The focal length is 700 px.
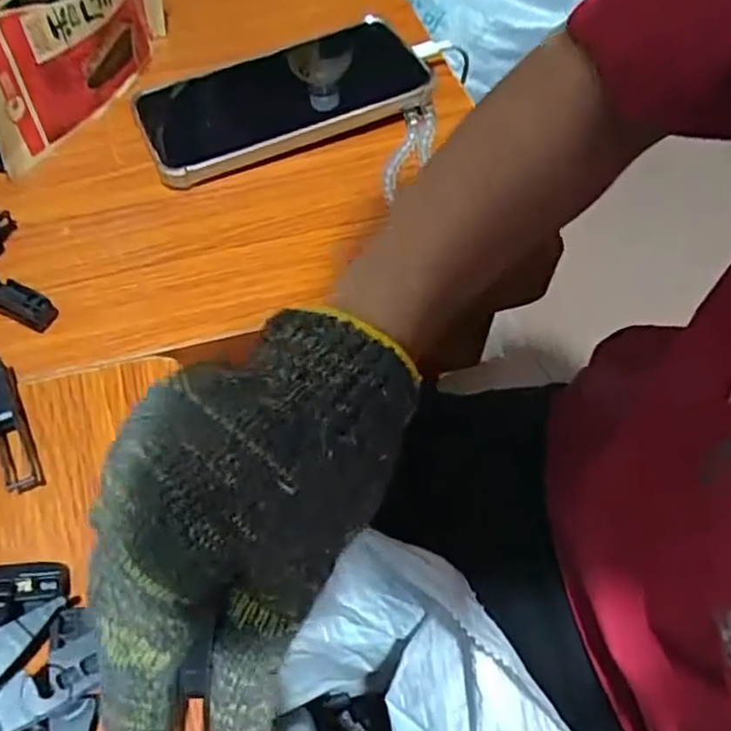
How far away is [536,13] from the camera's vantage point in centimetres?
95.4

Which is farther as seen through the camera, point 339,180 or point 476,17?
point 476,17

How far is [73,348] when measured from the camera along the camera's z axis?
32.2 cm

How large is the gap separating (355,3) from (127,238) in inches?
11.03

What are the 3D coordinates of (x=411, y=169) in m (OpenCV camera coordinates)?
(0.025, -0.110, 0.403)

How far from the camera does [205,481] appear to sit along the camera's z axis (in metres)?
0.19

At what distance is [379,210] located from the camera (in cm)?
38.6

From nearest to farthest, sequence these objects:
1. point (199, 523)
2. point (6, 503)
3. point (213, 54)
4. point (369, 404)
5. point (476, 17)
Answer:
point (199, 523)
point (369, 404)
point (6, 503)
point (213, 54)
point (476, 17)

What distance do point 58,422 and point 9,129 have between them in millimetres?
181

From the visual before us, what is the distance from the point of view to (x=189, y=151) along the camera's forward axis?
58.9 centimetres

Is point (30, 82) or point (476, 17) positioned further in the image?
point (476, 17)

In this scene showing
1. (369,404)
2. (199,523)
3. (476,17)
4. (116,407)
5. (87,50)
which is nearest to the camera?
(199,523)

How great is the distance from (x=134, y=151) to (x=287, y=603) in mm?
306

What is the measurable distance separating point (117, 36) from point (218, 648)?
0.36 m

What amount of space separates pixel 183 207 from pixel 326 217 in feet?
0.26

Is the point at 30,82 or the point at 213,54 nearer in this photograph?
the point at 30,82

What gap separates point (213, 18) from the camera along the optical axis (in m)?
0.50

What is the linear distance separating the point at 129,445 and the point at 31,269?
18.6cm

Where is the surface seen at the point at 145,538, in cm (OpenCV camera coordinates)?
(-6.0, 4.7, 18.1)

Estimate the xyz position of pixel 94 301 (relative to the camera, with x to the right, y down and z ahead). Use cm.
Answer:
(-13.7, -3.2, 34.0)

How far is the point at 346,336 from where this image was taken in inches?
8.92

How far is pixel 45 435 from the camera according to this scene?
0.962 feet

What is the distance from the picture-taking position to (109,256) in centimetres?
35.7
